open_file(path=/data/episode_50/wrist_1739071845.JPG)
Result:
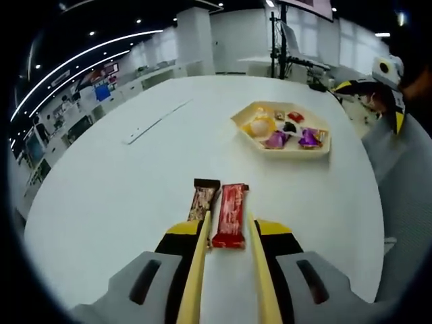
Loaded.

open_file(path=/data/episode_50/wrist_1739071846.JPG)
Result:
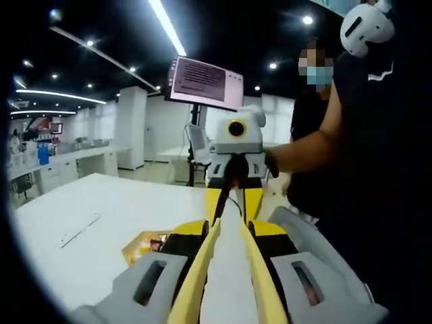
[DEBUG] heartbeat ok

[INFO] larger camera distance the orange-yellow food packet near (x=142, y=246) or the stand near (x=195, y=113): The stand
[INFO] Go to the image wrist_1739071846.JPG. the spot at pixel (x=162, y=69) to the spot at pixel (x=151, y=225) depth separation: 257.9cm
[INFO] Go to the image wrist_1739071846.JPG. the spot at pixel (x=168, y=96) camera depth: 74.6cm
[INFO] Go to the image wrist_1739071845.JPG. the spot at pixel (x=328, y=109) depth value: 38.3cm
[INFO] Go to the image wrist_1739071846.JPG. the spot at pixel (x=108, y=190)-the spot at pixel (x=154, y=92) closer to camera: The spot at pixel (x=108, y=190)
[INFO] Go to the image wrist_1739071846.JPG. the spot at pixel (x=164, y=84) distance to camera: 388.4cm
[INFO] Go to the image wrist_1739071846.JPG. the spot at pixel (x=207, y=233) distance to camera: 8.9cm
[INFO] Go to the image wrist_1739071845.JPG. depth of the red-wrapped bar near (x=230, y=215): 15.6cm
